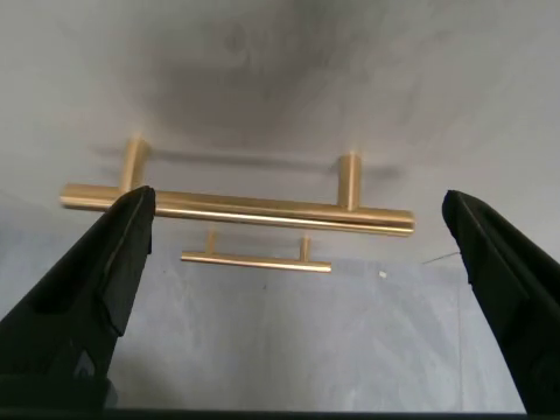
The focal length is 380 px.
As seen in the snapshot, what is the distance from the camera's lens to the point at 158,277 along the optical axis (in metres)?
0.567

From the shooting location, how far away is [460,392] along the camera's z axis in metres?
0.549

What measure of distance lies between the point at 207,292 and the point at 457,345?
37.1 centimetres

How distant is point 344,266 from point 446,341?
179 mm

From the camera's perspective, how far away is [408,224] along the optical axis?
0.614 ft

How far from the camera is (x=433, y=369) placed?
55.3 cm

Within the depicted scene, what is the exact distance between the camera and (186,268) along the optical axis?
1.868 feet

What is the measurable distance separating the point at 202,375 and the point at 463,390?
37.6 centimetres

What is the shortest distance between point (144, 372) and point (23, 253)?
25.5 centimetres

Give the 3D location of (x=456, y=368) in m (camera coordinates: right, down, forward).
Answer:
(0.254, 0.228, 0.551)

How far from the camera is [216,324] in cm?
56.2

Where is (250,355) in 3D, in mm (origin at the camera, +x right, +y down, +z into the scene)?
(-44, 213, 558)

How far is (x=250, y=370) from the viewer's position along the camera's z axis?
0.555m

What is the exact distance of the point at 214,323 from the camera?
56.2 cm

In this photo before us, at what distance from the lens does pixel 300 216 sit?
0.617ft

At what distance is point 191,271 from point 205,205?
0.401 m

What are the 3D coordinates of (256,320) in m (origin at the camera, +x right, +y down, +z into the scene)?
(-0.036, 0.162, 0.563)

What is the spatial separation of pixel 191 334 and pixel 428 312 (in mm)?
348
